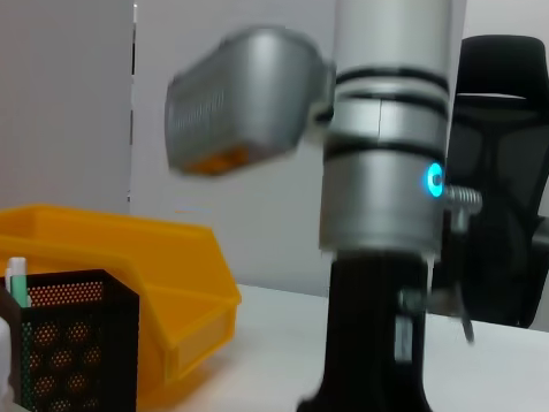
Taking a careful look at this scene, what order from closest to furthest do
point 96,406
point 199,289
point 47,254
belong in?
point 96,406
point 47,254
point 199,289

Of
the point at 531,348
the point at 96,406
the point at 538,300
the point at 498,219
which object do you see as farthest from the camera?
the point at 498,219

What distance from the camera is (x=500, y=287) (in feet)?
6.912

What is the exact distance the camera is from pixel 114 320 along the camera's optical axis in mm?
425

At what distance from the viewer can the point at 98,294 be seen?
0.490 metres

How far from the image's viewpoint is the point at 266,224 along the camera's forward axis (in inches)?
35.24

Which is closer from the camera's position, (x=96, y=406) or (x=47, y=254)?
(x=96, y=406)

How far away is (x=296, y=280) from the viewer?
0.899 metres

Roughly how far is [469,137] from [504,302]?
551 mm

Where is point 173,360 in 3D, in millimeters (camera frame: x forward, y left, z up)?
(498, 72, -111)

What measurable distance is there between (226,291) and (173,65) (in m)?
0.378

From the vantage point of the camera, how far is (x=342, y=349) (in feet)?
1.058

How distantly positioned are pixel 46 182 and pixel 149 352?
0.331 meters

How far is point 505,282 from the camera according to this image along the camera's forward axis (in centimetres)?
210.5

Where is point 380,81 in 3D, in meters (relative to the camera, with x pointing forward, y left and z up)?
(0.322, -0.048, 0.057)

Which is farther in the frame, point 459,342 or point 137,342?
point 459,342

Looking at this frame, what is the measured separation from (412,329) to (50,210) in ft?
1.442

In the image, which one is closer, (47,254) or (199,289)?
(47,254)

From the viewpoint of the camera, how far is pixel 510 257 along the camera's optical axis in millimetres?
2136

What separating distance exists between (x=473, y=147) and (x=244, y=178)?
1.552m

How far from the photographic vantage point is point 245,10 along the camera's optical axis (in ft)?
2.820

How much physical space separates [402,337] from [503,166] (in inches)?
80.17

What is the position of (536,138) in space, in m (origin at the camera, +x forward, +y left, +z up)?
(2.208, -0.818, 0.209)
